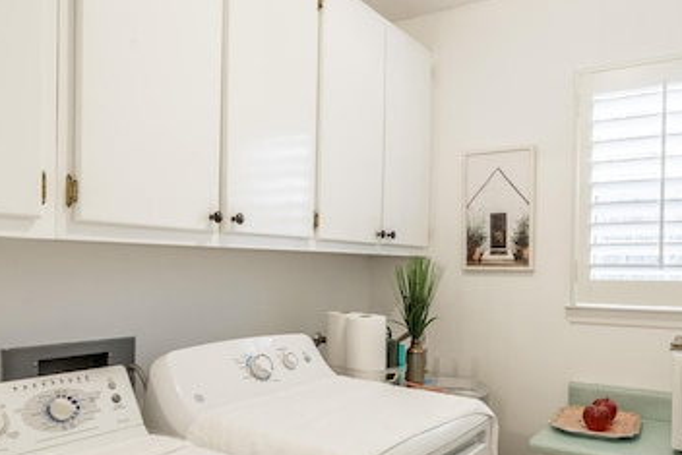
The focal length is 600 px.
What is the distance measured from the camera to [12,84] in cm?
122

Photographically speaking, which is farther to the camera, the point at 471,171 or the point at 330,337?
the point at 471,171

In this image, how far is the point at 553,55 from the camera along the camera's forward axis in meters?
2.54

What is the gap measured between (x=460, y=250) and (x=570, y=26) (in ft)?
3.37

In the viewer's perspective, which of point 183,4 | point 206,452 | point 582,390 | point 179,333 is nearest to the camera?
point 206,452

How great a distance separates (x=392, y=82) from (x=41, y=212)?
155 centimetres

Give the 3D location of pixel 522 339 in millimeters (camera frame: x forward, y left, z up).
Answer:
(2502, -775, -484)

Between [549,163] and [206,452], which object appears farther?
[549,163]

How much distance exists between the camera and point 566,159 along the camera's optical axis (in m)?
2.47

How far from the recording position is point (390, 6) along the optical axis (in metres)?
2.84

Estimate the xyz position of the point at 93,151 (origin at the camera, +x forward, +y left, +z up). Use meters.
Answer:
(1.34, 0.53, 0.16)

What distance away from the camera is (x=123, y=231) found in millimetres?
1423

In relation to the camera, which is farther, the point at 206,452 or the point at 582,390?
the point at 582,390

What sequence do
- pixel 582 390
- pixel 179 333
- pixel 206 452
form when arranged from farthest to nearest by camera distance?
pixel 582 390 → pixel 179 333 → pixel 206 452

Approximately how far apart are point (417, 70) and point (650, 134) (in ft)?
3.19

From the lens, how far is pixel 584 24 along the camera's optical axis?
2.49 metres

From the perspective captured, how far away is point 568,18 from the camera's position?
2.53m

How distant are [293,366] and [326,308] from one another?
838mm

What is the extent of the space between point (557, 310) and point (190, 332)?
146cm

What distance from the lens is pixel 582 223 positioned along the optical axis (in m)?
2.39

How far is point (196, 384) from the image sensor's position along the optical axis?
152 cm

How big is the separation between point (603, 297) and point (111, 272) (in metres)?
1.80

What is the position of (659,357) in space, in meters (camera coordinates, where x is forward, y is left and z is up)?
(2.19, -1.21, -0.49)
